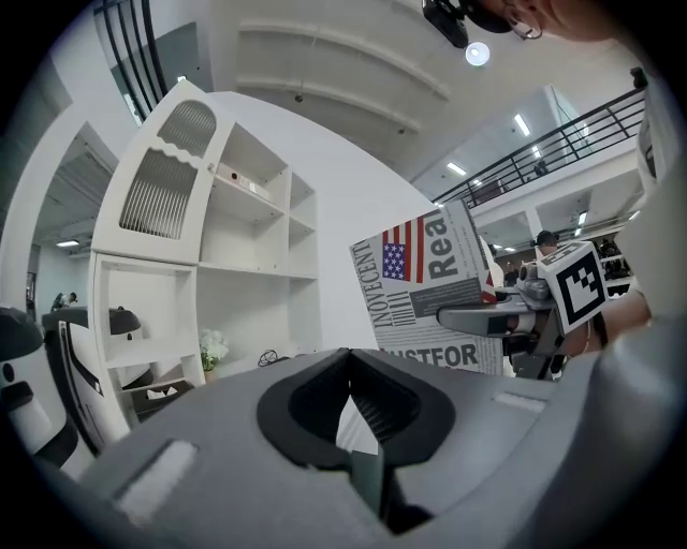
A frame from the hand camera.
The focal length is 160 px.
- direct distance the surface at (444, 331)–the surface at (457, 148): 5120 millimeters
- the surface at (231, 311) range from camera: 794 millimeters
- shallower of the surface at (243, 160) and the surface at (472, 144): the surface at (243, 160)
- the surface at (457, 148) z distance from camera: 3028 millimeters
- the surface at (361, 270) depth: 248 millimeters
